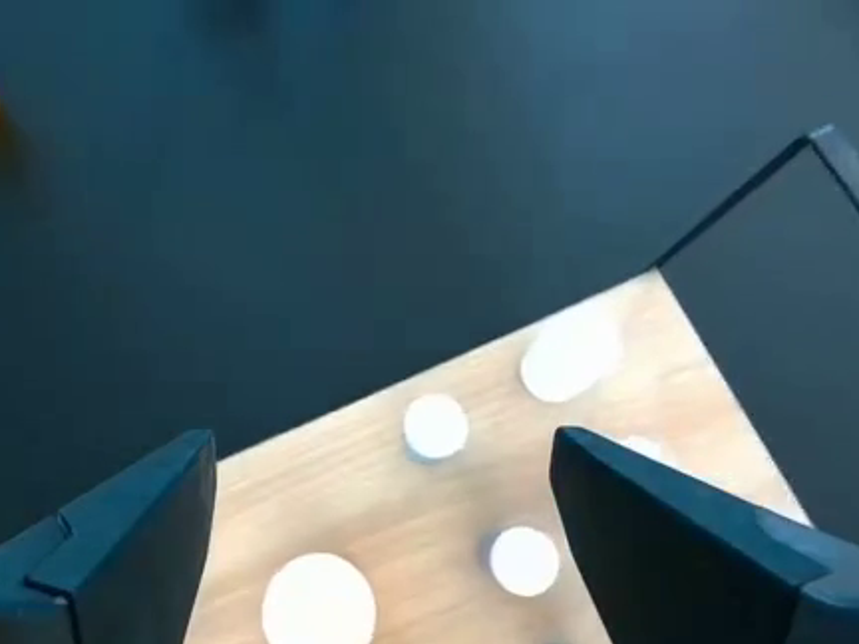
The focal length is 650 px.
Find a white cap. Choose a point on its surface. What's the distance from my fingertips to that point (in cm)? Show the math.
Where the fingertips would meet: pixel (403, 467), depth ≈ 10.9 cm
White cap: pixel (317, 599), depth ≈ 26.1 cm
Forward = object depth - fingertip depth = 26.1 - 10.9 = 15.2 cm
Right of the fingertips ≈ -2.0 cm
Down from the fingertips ≈ 7.9 cm
Total distance = sqrt(forward^2 + right^2 + down^2) = sqrt(15.2^2 + (-2.0)^2 + 7.9^2) = 17.2 cm
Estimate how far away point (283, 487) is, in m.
0.336
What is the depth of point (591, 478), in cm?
9.3
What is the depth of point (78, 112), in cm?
45.7
